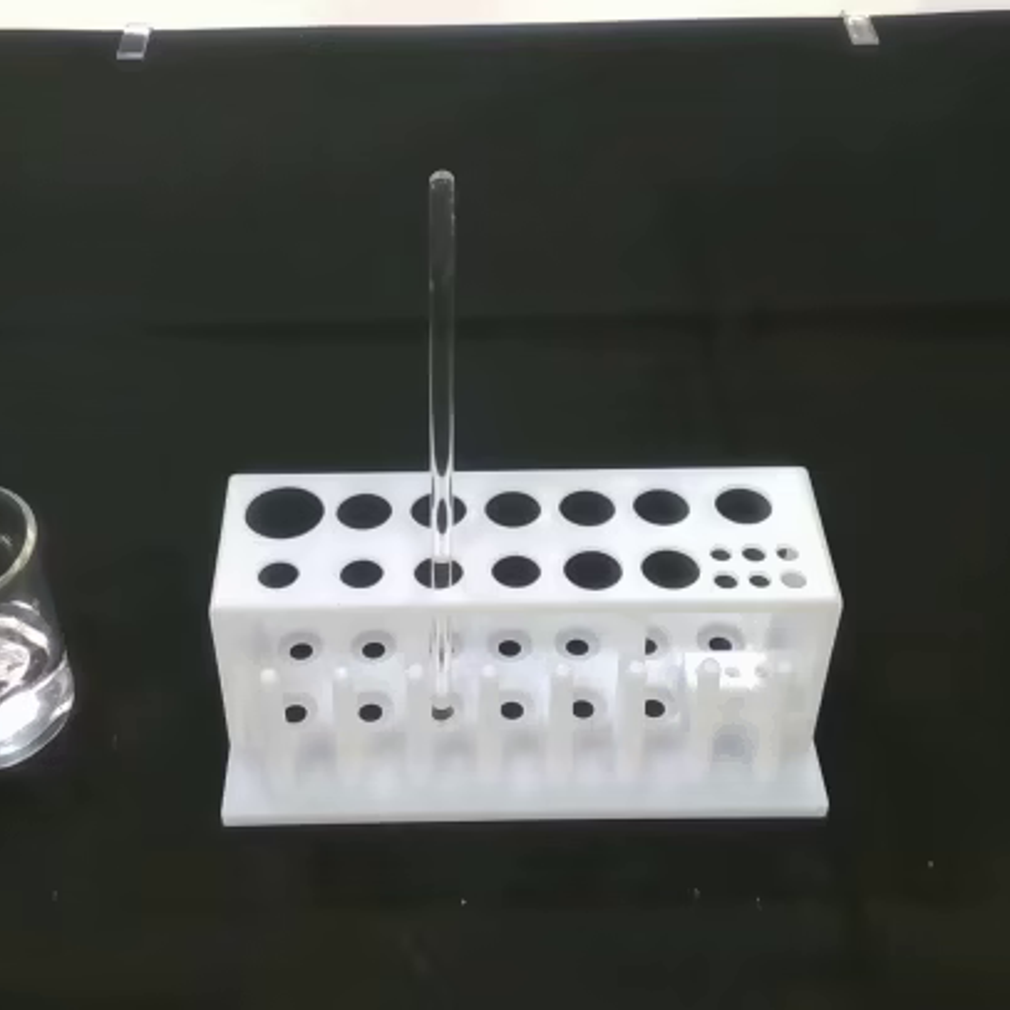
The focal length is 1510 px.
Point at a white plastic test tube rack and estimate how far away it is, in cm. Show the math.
Position in the image: (643, 619)
Edges: (217, 650), (832, 641)
Span in the image = √((832 - 217)² + (650 - 641)²) = 615 px
Physical span ≈ 22.6 cm
Depth = focal length · physical span / span in the image = 1510 · 22.6 / 615 = 55.5 cm
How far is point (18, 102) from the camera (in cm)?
97.7
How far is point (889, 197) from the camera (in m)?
0.90
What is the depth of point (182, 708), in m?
0.62
